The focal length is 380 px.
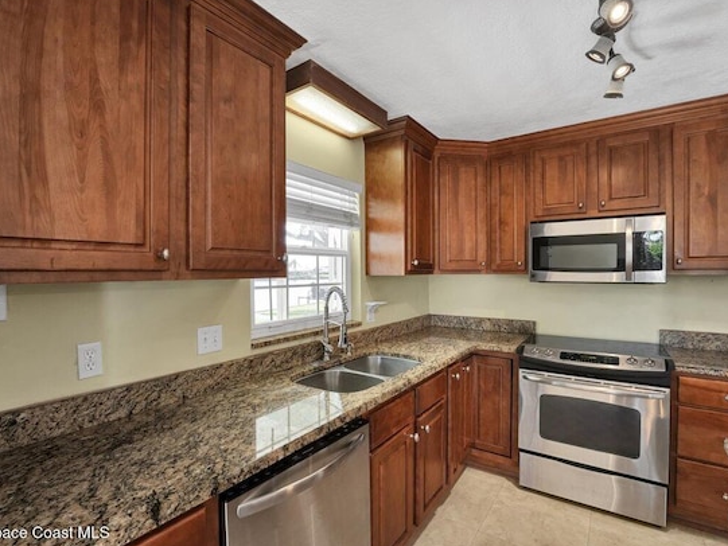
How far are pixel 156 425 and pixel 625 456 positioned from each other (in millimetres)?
2502

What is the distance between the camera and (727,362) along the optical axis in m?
2.22

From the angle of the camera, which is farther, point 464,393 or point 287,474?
point 464,393

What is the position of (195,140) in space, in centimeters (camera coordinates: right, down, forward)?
(-57, -45, 126)

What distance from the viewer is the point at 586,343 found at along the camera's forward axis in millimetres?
2772

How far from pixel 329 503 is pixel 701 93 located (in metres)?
2.87

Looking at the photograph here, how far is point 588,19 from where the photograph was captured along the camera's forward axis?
149 cm

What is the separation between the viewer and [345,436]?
145 centimetres

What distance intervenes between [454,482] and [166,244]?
236 cm

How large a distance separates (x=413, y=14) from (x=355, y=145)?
124 cm

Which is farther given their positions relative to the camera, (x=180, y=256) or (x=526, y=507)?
(x=526, y=507)

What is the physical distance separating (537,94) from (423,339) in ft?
5.81

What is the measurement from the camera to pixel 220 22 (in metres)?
1.35

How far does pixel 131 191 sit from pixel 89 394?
2.37 ft

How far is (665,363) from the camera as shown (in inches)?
86.6

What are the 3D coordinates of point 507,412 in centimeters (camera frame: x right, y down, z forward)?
(100, 97, 265)

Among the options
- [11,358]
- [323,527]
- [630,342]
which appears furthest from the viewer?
[630,342]

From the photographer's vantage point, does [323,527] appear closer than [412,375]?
Yes

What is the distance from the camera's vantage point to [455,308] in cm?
349

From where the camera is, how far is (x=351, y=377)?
82.9 inches

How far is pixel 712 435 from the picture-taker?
209 cm

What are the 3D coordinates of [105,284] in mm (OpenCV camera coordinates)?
(-924, 41, 1331)

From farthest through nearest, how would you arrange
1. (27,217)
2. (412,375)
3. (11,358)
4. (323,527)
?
(412,375) → (323,527) → (11,358) → (27,217)
